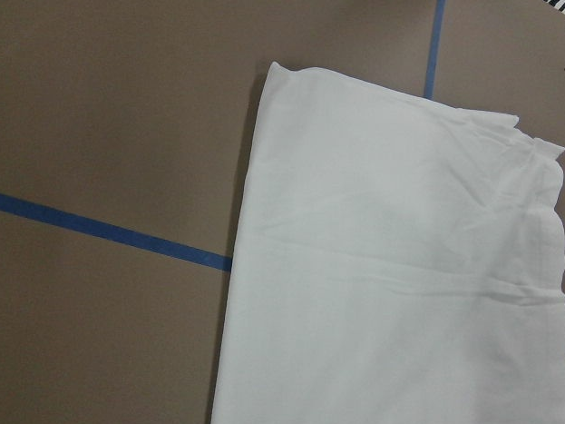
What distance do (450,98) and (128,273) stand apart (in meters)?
0.335

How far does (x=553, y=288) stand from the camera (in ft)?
1.342

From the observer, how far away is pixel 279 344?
29.6cm

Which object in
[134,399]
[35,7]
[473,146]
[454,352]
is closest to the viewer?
[134,399]

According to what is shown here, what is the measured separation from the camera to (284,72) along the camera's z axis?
0.343 metres

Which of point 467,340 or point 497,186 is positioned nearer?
point 467,340

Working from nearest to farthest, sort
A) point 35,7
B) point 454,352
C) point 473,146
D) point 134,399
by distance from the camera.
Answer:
point 134,399 → point 35,7 → point 454,352 → point 473,146

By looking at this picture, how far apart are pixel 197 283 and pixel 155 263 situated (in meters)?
0.031

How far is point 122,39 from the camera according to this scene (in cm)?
30.1

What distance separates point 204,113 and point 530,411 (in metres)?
0.373

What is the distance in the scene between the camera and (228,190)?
30.9cm

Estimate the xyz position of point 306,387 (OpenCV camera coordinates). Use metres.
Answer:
(0.017, 0.124, 0.298)

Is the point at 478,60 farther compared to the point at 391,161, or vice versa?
the point at 478,60

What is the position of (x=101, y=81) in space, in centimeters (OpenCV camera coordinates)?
(-12.5, -9.0, 29.0)

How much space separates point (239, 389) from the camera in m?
0.280

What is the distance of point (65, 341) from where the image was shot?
25.0cm

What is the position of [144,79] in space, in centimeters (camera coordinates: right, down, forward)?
(-9.9, -9.5, 30.2)

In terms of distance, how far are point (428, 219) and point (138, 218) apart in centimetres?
24.1

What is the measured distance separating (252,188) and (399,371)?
0.182 m

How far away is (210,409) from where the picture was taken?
0.896 feet

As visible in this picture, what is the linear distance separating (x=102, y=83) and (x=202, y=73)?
72mm

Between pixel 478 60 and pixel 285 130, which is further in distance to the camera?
pixel 478 60

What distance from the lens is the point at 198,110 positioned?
312 millimetres
